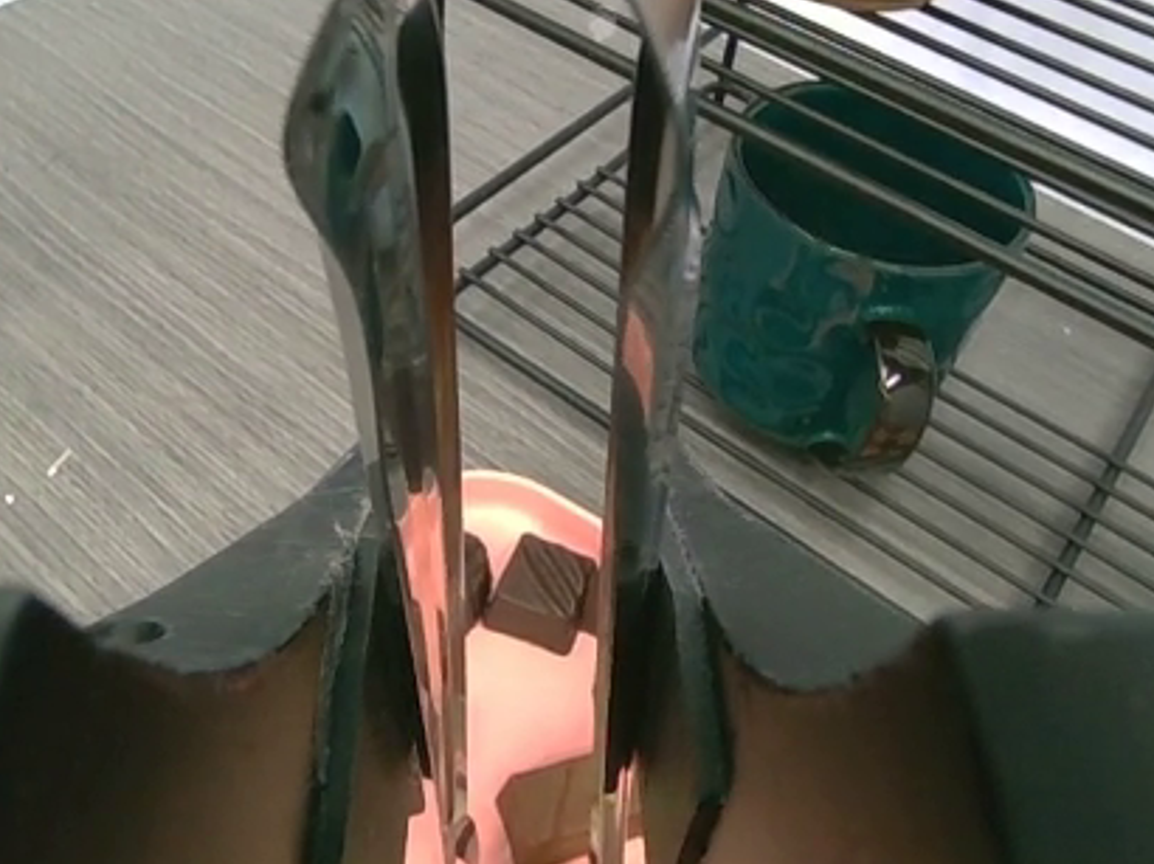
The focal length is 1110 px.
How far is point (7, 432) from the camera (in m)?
0.346
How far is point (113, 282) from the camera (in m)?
0.394
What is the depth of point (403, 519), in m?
0.096
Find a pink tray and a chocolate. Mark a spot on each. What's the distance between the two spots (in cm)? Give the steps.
Pink tray: at (527, 696), depth ≈ 29.7 cm
Chocolate: at (539, 598), depth ≈ 30.3 cm
Difference in the image plane ≈ 2.5 cm
Depth difference = 30.3 - 29.7 = 0.6 cm
Straight-line distance = √(difference in the image plane² + depth difference²) = √(2.5² + 0.6²) = 2.6 cm
